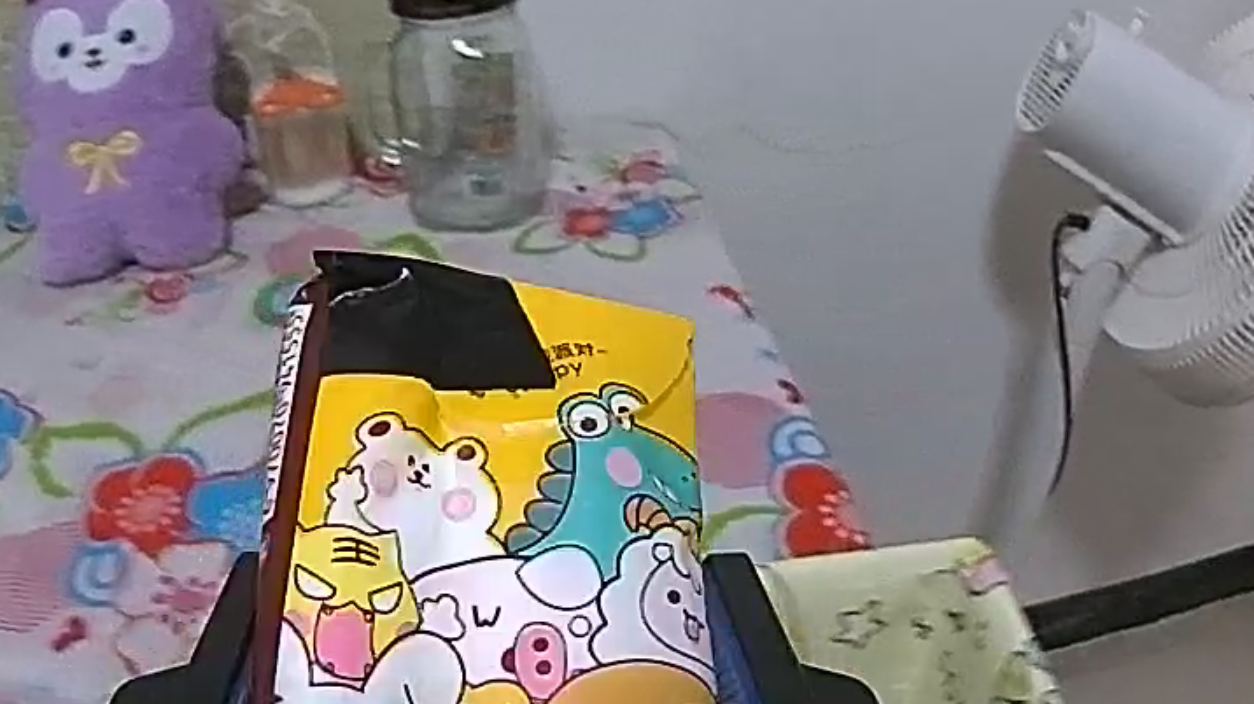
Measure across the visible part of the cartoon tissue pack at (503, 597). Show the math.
Physical size ≈ 4.2 cm
Endpoints: (268, 597), (703, 597)
Size in pixels = 703 − 268 = 435 px
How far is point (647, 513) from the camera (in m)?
0.11
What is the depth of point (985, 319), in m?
0.84
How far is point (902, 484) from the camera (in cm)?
93.1
